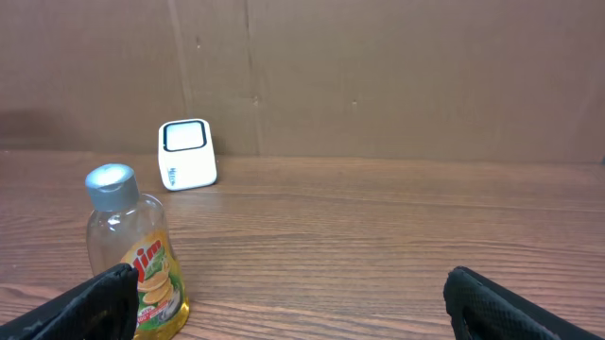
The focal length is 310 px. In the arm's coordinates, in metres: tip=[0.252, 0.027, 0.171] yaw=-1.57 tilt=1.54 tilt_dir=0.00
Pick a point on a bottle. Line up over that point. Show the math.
Bottle: pixel (127, 234)
Spot straight below the gripper: below the picture
Gap right in the picture ≈ -0.130 m
Gap up in the picture ≈ 0.110 m
Picture right, in the arm's axes = (cos(yaw), sin(yaw)) = (cos(-1.57), sin(-1.57)) = (0.001, -1.000)
Picture up, in the arm's axes = (-sin(yaw), cos(yaw)) = (1.000, 0.001)
Move = gap right × picture right + gap up × picture up = -0.130 × (0.001, -1.000) + 0.110 × (1.000, 0.001) = (0.110, 0.130) m
Target = tip + move = (0.252, 0.027) + (0.110, 0.130) = (0.362, 0.157) m
Distance to move = √(0.110² + 0.130²) = 0.170 m
Lined up before moving (within 0.02 m)? 0.170 ≥ 0.02, so no
